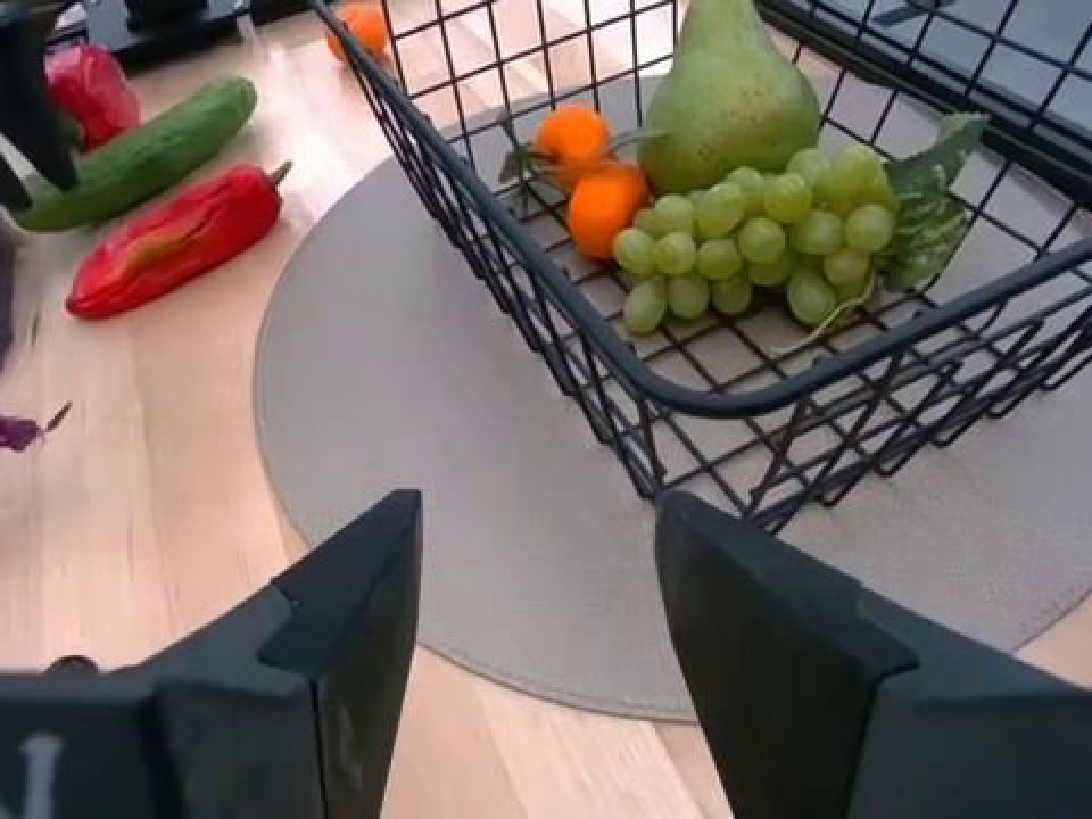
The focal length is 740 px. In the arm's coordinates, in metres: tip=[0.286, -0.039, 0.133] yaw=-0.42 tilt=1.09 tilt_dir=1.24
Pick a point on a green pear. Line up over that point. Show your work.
Green pear: pixel (729, 94)
Spot straight below the gripper: (596, 780)
Gap right in the image ≈ 0.077 m
Gap up in the image ≈ 0.217 m
Image right, in the arm's axes = (cos(yaw), sin(yaw)) = (cos(-0.42), sin(-0.42)) = (0.913, -0.408)
Image up, in the arm's axes = (-sin(yaw), cos(yaw)) = (0.408, 0.913)
Move = gap right × image right + gap up × image up = 0.077 × (0.913, -0.408) + 0.217 × (0.408, 0.913) = (0.159, 0.167) m
Target = tip + move = (0.286, -0.039) + (0.159, 0.167) = (0.445, 0.128) m
Length of the move = √(0.159² + 0.167²) = 0.231 m
Lined up before the move (within 0.02 m)? 0.231 ≥ 0.02, so no
